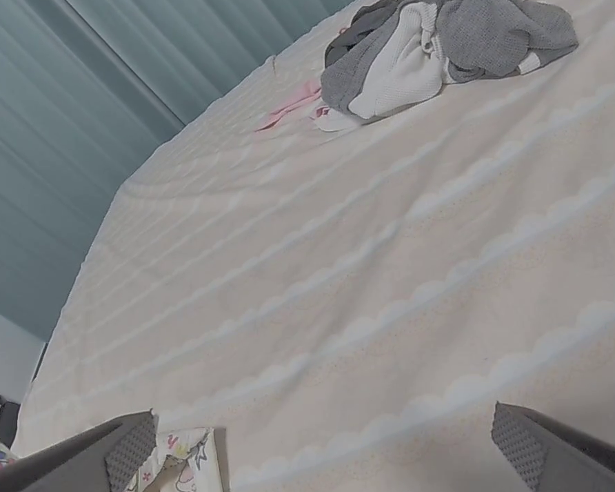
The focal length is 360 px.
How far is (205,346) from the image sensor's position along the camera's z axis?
0.363m

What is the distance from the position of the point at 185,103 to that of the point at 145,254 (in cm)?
97.9

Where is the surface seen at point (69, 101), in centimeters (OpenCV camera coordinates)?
(-101.6, -60.9, 128.1)

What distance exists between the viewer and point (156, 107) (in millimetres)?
1378

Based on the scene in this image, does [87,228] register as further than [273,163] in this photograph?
Yes

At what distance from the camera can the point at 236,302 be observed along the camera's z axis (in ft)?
1.244

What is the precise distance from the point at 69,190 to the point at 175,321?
1.498 metres

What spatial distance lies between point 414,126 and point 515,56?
134 millimetres

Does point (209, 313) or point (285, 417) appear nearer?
point (285, 417)

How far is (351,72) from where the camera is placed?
42.9 centimetres

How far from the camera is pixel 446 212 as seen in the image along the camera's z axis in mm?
276

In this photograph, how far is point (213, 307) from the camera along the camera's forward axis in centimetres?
40.0

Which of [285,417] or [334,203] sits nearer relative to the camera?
[285,417]

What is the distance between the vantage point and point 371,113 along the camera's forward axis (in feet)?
1.379

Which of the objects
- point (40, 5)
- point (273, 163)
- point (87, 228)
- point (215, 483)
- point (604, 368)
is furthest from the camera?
point (87, 228)

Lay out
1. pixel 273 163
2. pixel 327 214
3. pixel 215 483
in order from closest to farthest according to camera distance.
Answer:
pixel 215 483 < pixel 327 214 < pixel 273 163

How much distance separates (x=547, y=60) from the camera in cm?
30.4

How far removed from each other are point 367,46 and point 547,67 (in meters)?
0.217

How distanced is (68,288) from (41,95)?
1.077m

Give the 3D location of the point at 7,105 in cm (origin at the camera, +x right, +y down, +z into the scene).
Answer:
(-131.4, -60.1, 120.8)

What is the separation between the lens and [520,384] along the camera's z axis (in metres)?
0.172

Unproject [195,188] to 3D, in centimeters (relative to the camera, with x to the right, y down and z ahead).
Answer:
(-22.4, -11.5, 69.2)

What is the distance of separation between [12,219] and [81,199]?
1.367ft
